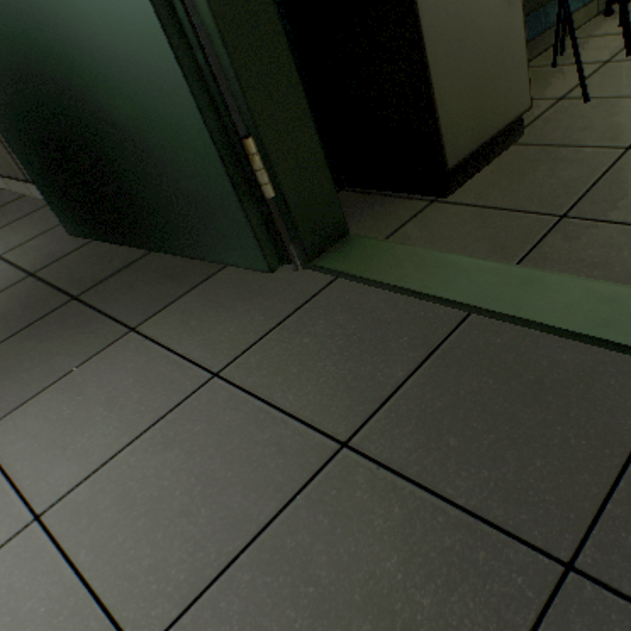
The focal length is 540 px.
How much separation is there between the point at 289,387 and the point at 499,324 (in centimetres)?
54

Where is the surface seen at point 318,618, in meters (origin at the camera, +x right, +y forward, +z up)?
(0.01, 0.86, -0.49)

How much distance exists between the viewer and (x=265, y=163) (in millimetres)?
1632

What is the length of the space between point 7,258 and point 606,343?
2.79 metres

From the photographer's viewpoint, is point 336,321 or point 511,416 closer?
point 511,416

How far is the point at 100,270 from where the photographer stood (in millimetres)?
2389

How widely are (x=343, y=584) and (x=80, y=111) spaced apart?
1.75 metres

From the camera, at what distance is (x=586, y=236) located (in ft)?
4.77

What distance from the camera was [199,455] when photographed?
1.27 meters

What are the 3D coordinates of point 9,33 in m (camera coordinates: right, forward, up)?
(-0.97, 1.94, 0.91)

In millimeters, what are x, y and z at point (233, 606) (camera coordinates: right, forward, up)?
(-133, 937, -495)

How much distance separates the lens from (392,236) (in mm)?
1821

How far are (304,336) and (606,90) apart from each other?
6.12 ft

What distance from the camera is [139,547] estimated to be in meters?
1.12

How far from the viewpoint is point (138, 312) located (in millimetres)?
1960

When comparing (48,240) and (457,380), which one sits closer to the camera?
(457,380)

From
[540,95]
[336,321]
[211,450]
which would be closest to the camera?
[211,450]

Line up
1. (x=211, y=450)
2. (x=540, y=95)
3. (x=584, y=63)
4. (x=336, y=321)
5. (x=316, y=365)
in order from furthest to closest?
(x=584, y=63)
(x=540, y=95)
(x=336, y=321)
(x=316, y=365)
(x=211, y=450)

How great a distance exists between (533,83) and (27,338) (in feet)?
8.28

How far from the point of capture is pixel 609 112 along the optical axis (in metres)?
2.09

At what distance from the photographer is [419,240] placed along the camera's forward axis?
1.74 m

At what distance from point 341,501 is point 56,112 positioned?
1.76 metres

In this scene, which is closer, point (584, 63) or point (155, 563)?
point (155, 563)
